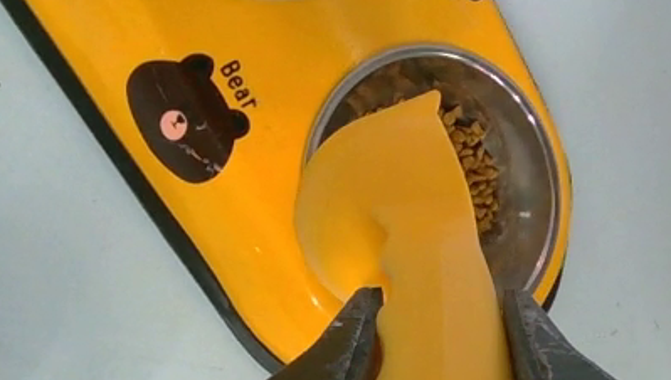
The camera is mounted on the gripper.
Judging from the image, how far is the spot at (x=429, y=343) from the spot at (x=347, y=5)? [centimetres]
The distance is about 23.3 cm.
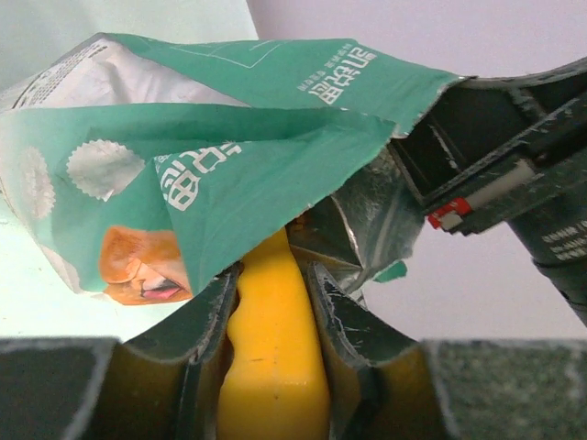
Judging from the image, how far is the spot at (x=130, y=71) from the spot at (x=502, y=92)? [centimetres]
The distance is about 18.5 cm.
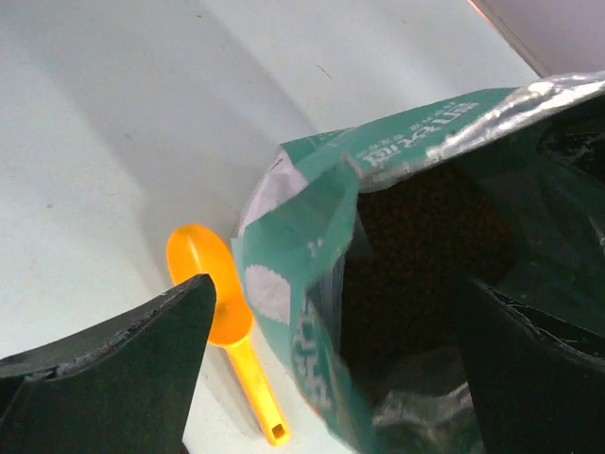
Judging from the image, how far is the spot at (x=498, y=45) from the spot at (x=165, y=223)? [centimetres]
The distance is about 50.3 cm.
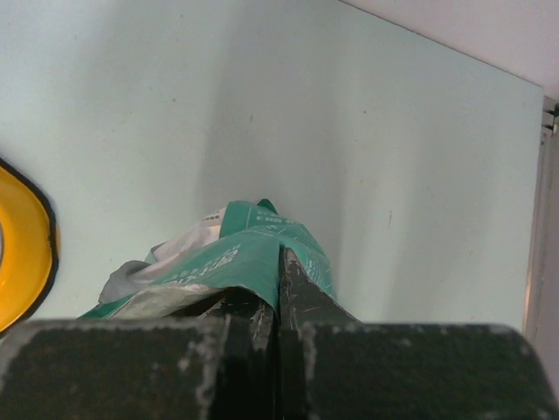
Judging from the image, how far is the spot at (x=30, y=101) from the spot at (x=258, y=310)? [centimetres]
The distance is about 49.7 cm.
